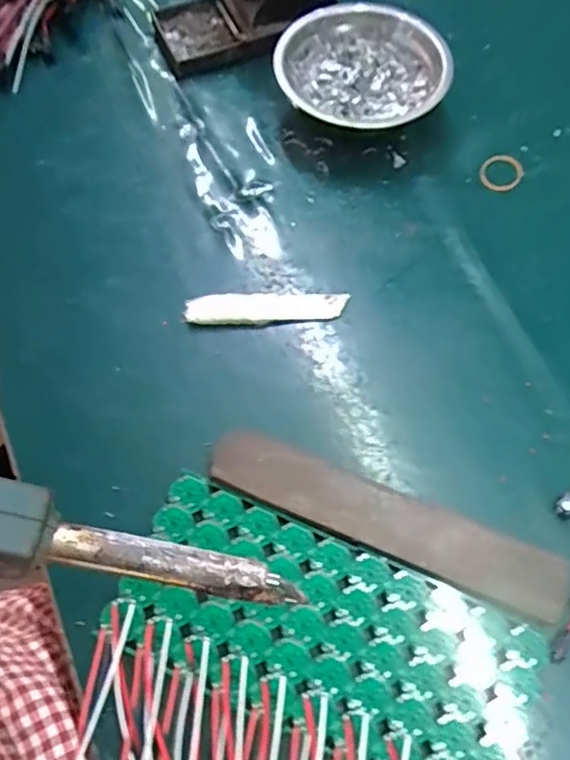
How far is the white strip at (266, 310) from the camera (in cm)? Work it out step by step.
Edge pixels: (184, 309), (343, 309)
True size ~ 10.5 cm
Apparent size = 343 - 184 = 159 px
Focal length ~ 600 px
Distance = focal length * true size / apparent size = 600 * 10.5 / 159 = 39.6 cm
